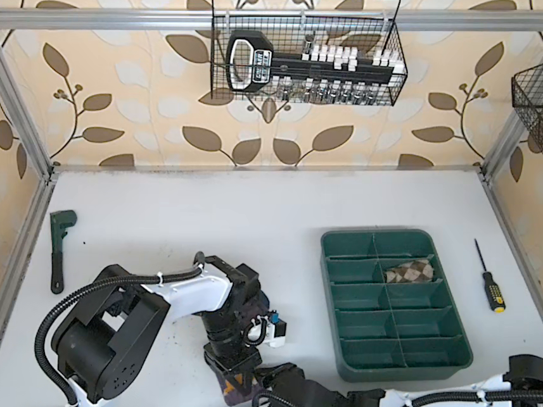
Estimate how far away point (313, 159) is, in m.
1.235
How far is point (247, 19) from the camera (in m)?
0.922
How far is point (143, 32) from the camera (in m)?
0.971
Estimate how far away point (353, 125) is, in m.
1.159
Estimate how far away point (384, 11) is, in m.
0.927
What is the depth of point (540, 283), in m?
1.062
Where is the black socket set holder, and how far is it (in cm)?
(319, 74), 84.4 cm
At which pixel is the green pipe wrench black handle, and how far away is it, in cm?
(61, 220), 110.5 cm
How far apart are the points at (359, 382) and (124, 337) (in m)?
0.544
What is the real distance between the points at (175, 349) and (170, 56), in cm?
61.7
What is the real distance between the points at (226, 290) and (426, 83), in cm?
71.0
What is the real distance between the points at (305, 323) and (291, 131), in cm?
48.1
